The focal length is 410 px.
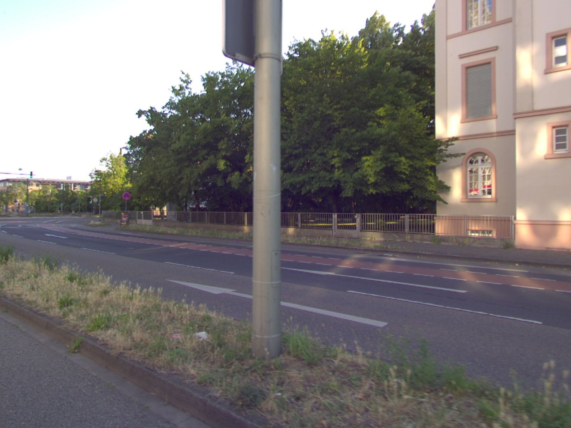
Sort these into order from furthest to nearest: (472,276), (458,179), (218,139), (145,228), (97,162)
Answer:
(97,162), (145,228), (218,139), (458,179), (472,276)

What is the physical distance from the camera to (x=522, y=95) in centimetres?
1509

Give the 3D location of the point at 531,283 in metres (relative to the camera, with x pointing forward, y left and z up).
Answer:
(8.90, -5.11, -1.40)

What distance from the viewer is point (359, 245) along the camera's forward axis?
16557 millimetres

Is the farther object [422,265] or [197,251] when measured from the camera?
[197,251]

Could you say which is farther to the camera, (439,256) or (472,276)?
(439,256)

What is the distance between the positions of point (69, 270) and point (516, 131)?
49.9ft

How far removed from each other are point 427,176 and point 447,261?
24.2ft

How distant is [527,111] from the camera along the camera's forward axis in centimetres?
1493

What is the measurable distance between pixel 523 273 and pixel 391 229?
21.7 m

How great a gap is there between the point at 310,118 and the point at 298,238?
545 cm

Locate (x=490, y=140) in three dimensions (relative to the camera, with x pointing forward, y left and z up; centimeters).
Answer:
(1929, -937, 329)

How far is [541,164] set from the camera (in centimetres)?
1473

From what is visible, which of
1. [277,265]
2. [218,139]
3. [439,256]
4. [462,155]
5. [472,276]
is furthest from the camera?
[218,139]

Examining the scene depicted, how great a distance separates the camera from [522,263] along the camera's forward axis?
40.8 ft

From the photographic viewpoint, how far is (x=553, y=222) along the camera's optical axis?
1454cm

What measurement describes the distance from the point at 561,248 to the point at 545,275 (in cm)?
527

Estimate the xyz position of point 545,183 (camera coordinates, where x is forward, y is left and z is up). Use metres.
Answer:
(14.69, -8.96, 1.03)

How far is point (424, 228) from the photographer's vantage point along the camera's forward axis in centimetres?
1778

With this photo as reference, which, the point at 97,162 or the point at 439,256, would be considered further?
the point at 97,162

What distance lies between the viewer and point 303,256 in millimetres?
14079

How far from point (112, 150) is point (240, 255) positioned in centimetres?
4770

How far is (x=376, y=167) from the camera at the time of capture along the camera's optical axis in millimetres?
18363
